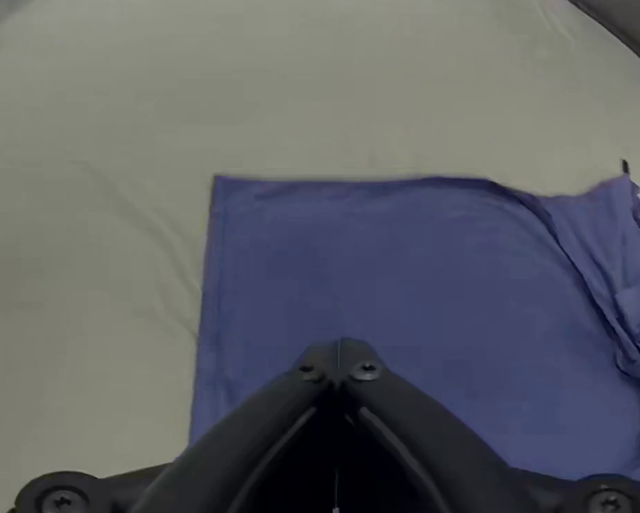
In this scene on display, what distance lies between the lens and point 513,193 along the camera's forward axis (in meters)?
0.450

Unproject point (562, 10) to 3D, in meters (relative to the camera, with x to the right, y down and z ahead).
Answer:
(0.804, -0.762, 0.947)

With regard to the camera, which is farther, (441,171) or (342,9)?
(342,9)

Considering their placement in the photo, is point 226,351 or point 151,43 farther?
point 151,43

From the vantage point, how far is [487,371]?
33.4cm

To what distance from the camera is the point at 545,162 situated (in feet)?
1.635

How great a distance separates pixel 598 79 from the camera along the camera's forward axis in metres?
0.680

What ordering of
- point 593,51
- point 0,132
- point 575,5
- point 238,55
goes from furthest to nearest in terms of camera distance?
point 575,5
point 593,51
point 238,55
point 0,132

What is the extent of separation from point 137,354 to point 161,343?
24mm

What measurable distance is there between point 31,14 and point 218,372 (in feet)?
3.247

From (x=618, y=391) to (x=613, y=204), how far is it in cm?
25.8

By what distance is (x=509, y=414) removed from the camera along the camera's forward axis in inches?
12.24

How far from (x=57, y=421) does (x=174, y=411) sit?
0.107 meters

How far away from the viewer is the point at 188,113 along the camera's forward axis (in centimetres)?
49.8

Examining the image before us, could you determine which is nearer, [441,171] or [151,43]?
[441,171]

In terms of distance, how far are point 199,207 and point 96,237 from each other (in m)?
0.119

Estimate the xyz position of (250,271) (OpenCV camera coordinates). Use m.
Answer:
(-0.066, 0.016, 0.376)

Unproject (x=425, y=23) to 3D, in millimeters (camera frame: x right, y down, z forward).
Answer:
(230, -493, 727)

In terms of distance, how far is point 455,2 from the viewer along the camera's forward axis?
837 millimetres

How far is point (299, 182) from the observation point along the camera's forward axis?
443mm

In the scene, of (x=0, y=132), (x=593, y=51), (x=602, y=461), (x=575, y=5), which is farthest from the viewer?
(x=575, y=5)

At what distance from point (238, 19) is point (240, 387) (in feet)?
2.244

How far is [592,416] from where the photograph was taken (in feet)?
1.000
